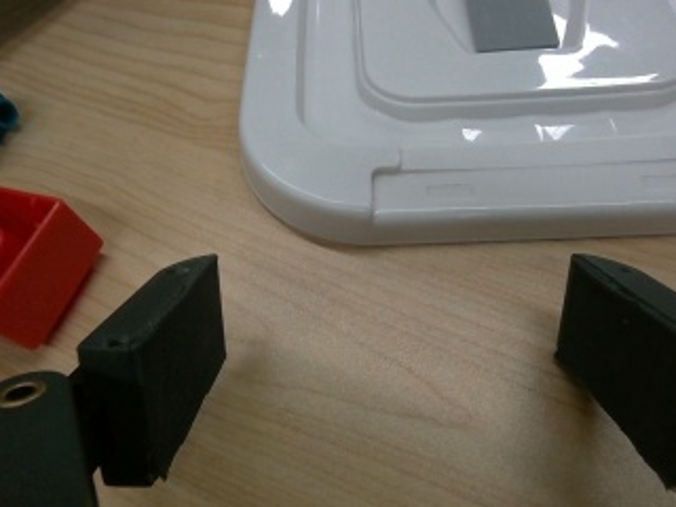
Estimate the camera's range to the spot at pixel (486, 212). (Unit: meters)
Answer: About 0.111m from the camera.
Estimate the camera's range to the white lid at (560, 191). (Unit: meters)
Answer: About 0.110m from the camera.
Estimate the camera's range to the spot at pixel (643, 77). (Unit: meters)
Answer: About 0.126m from the camera.
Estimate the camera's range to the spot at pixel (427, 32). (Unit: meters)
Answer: About 0.145m from the camera.
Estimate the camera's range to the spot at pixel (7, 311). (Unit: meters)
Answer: About 0.099m from the camera.
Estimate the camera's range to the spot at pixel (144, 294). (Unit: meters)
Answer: About 0.073m from the camera.
